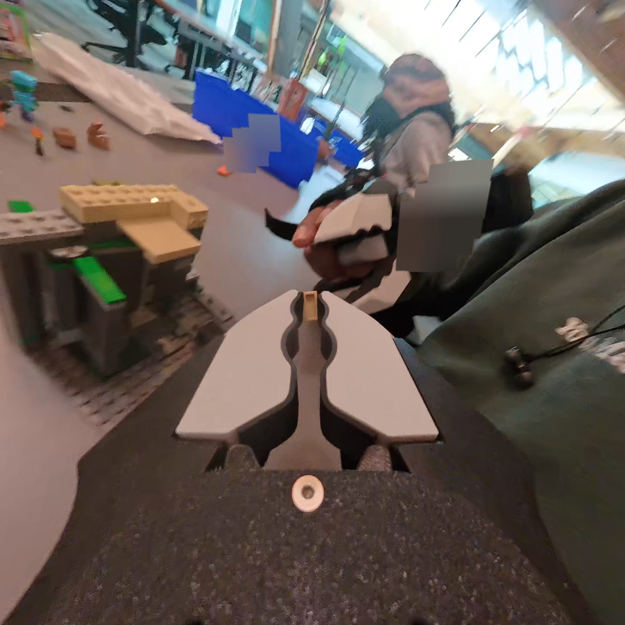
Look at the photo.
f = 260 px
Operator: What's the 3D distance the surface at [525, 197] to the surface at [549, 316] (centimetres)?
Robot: 9.8
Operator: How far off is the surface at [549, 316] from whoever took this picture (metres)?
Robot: 0.213
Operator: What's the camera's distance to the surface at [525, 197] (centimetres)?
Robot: 18.5
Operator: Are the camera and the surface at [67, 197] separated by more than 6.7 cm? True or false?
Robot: True.
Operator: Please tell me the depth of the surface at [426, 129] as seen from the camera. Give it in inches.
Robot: 36.4
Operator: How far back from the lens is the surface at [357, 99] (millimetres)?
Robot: 4479
